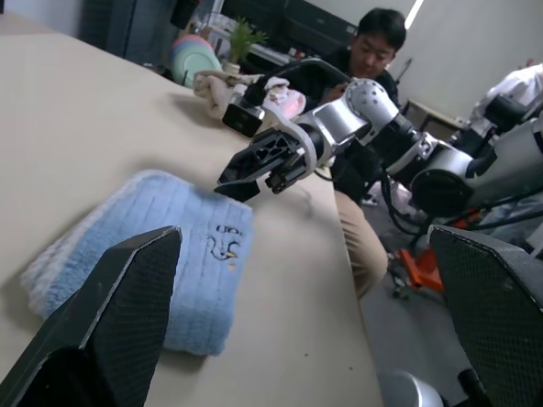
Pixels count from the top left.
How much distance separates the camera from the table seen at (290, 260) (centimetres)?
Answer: 36.1 centimetres.
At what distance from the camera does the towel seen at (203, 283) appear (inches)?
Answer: 9.2 inches.
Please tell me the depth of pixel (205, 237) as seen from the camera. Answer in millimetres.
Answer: 279 millimetres.
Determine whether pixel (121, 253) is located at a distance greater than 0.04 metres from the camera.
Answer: Yes.
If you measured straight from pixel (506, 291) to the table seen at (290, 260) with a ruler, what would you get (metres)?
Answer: 0.296 metres.
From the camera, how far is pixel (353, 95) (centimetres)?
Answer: 42.2 centimetres.
